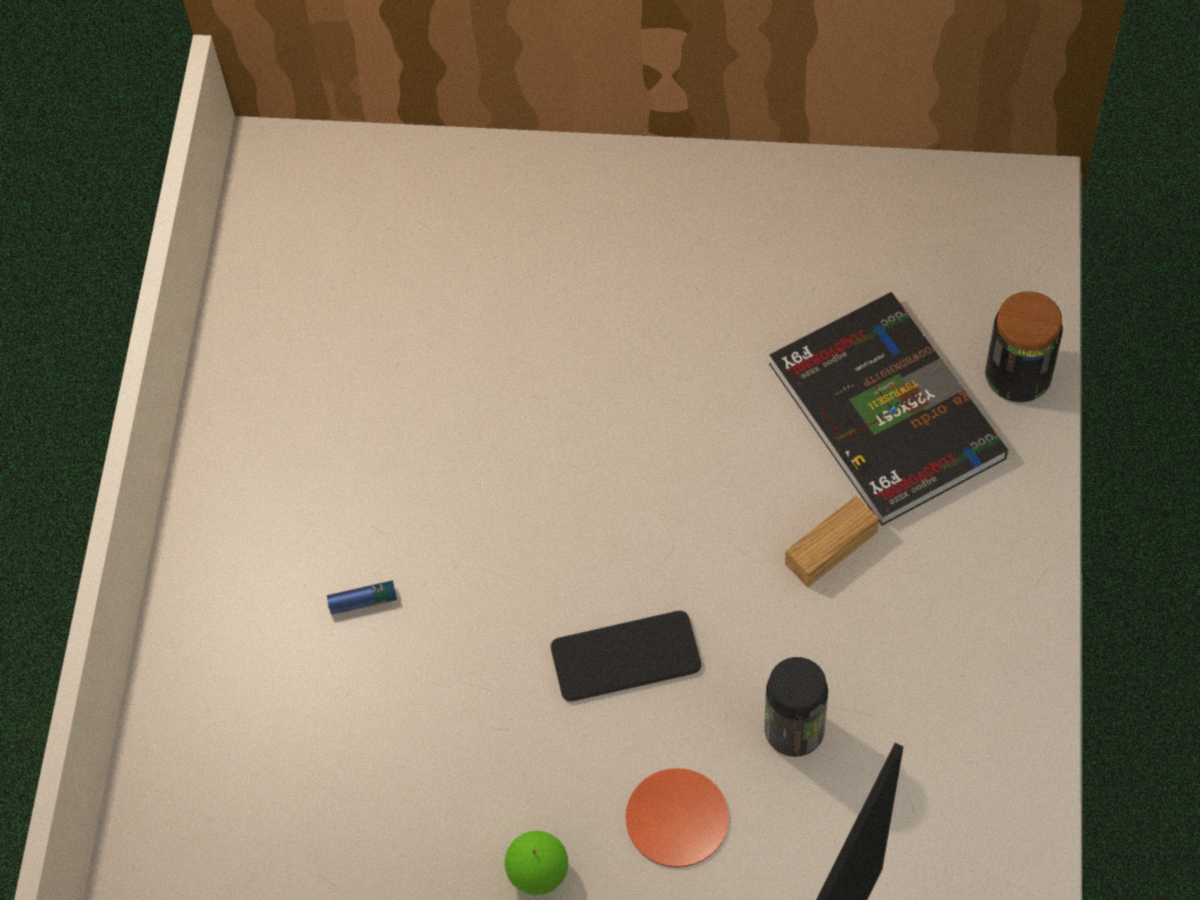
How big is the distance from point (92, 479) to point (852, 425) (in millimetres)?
1433

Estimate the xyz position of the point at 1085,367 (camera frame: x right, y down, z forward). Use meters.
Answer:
(0.713, -0.121, 3.665)

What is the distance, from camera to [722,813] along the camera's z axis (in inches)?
96.55

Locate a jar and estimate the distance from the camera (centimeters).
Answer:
[1024, 346], 255.9 centimeters

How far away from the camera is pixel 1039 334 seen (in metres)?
2.56

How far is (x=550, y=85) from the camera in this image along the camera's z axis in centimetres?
277.7

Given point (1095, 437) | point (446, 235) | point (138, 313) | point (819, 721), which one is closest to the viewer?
point (819, 721)

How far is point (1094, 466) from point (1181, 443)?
5.21 inches

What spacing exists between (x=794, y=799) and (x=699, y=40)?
819mm

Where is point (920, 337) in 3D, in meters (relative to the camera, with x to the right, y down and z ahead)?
(0.344, -0.121, 2.680)

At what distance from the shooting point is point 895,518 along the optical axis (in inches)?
102.39

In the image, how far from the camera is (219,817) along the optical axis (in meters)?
2.48

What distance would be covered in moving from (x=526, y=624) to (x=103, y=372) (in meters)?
1.38

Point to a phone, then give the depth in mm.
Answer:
(625, 655), 2532 mm

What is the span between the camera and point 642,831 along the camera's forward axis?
2447 millimetres

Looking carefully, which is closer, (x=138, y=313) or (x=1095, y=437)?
(x=138, y=313)

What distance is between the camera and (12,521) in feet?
11.88

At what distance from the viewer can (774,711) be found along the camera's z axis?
2.40 m

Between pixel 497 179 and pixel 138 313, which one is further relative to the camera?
pixel 497 179
